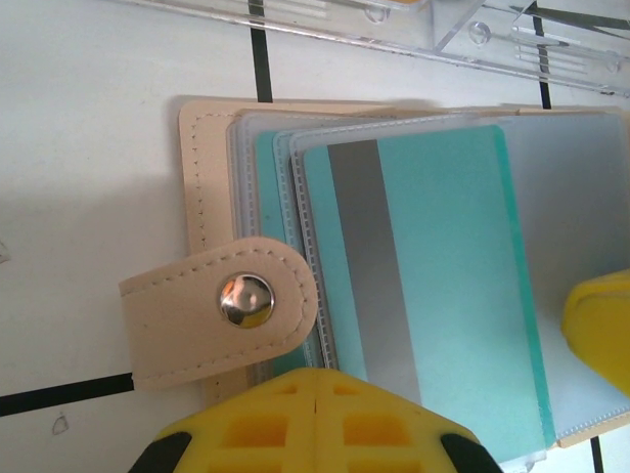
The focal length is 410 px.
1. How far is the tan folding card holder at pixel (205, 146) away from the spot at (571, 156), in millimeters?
~113 millimeters
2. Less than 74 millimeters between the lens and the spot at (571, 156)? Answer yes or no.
No
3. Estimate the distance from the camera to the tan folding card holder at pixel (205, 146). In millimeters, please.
~97 millimeters
